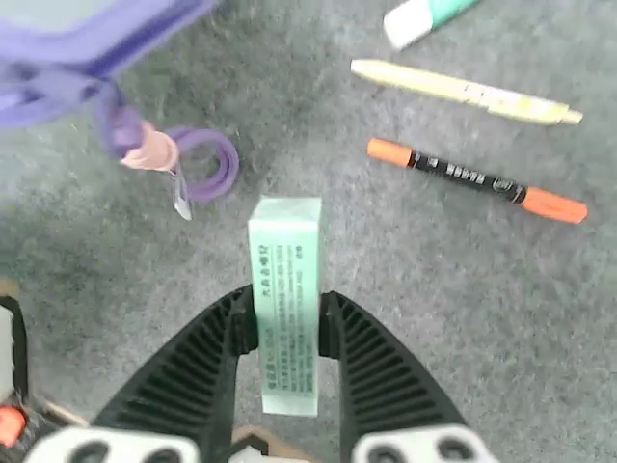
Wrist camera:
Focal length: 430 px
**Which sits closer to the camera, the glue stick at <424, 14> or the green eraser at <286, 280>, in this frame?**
green eraser

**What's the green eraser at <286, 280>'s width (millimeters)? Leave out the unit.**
18

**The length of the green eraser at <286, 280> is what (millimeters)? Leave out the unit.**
66

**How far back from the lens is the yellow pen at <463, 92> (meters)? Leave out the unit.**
0.272

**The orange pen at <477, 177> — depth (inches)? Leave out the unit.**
10.6

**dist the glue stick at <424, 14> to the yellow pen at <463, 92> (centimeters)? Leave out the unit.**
5.1

